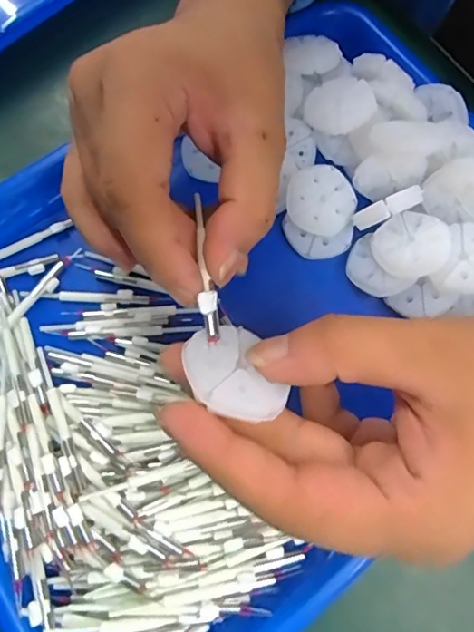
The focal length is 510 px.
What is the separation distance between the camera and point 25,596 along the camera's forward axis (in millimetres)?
224

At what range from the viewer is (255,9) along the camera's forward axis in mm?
209

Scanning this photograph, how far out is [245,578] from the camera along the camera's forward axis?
23.3 centimetres

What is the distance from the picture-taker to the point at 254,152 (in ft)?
0.618

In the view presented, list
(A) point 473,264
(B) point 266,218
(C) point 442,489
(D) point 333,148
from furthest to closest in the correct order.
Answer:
(D) point 333,148 > (A) point 473,264 > (B) point 266,218 > (C) point 442,489

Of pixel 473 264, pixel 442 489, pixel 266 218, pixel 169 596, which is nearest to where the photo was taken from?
pixel 442 489

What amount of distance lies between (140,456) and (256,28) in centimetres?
20.0

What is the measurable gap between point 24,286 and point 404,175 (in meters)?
0.213

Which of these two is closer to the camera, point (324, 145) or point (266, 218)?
point (266, 218)

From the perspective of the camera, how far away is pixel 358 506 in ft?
0.506

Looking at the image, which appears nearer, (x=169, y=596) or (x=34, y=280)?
(x=169, y=596)

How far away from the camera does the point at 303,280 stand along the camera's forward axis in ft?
0.917

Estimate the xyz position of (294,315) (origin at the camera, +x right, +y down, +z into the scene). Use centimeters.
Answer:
(3.1, -0.2, 28.1)

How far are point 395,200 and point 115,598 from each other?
0.220 metres

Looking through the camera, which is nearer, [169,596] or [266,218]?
[266,218]

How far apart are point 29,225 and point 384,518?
0.747 feet

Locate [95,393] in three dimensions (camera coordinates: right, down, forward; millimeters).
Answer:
(-69, 36, 258)

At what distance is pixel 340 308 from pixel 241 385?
0.412 ft

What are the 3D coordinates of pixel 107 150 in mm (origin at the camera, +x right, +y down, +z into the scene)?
(-43, -55, 162)

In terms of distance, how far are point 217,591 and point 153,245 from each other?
0.151 m

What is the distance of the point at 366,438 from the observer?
21.2 cm

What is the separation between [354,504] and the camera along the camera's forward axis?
0.155m

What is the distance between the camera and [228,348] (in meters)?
0.179
